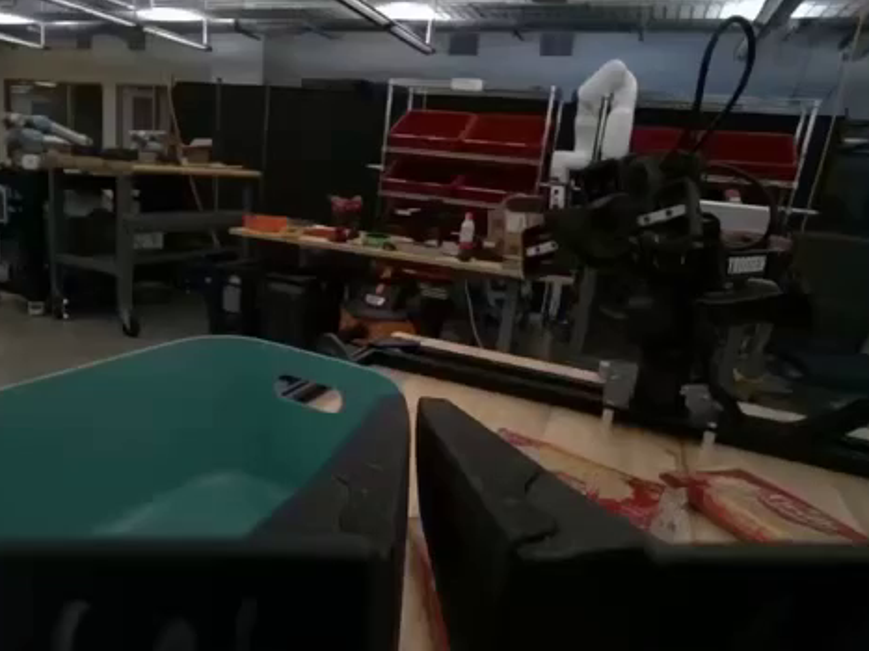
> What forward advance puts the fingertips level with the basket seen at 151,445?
0.283 meters.
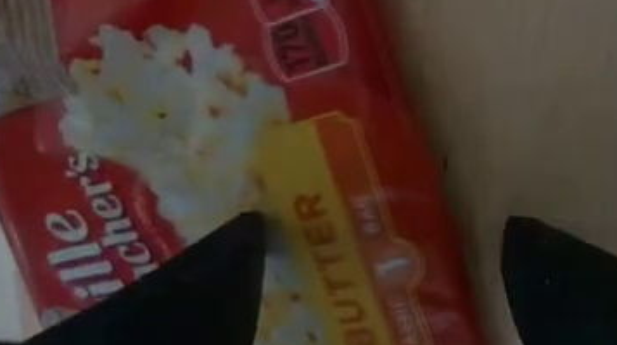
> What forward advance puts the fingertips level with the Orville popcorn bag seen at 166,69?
0.011 meters.
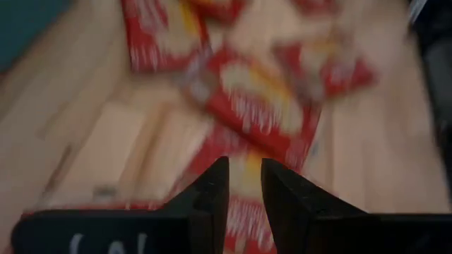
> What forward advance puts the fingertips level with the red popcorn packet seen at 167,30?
0.211 meters.
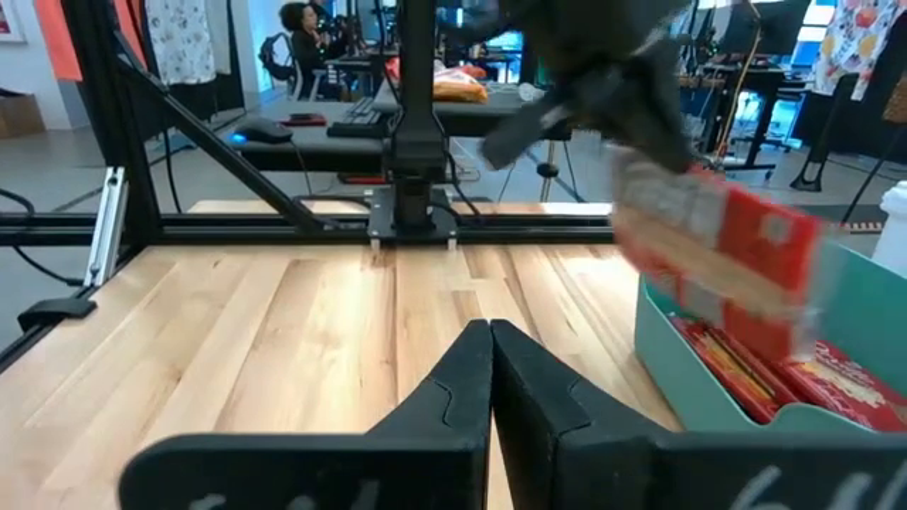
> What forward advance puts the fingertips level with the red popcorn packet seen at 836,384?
0.180 meters.
